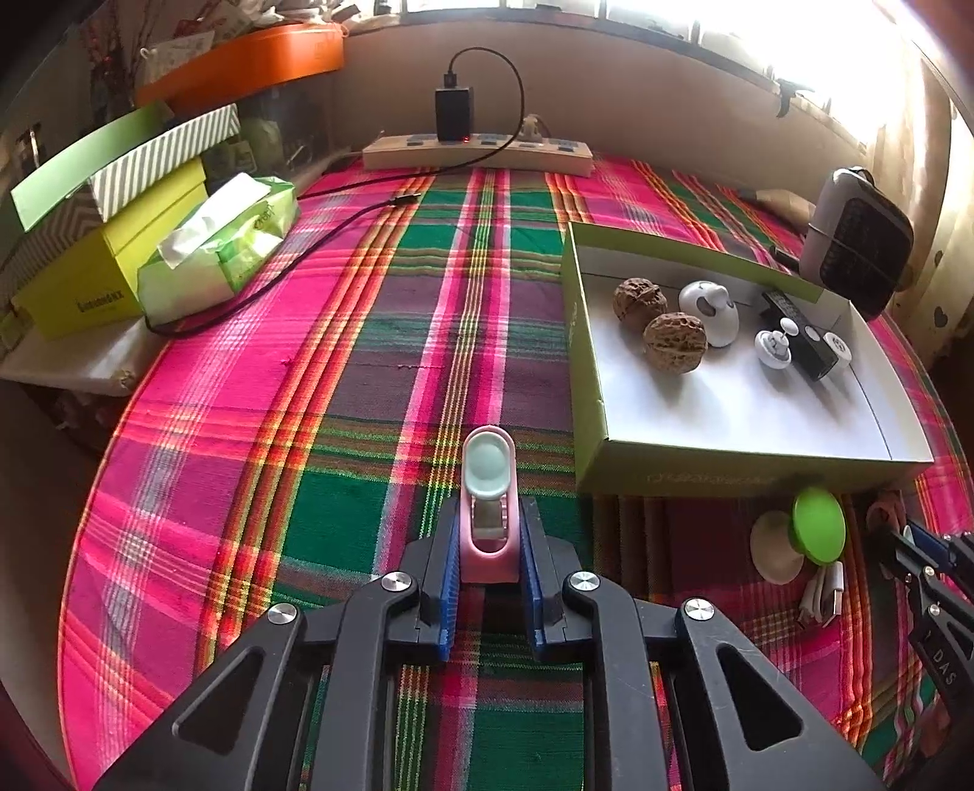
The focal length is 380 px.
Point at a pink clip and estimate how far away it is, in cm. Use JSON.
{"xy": [495, 561], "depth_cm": 9.9}
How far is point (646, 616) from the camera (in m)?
0.067
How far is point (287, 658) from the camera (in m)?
0.051
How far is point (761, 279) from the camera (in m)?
0.188
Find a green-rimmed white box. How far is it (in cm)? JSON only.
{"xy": [732, 426], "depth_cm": 15.0}
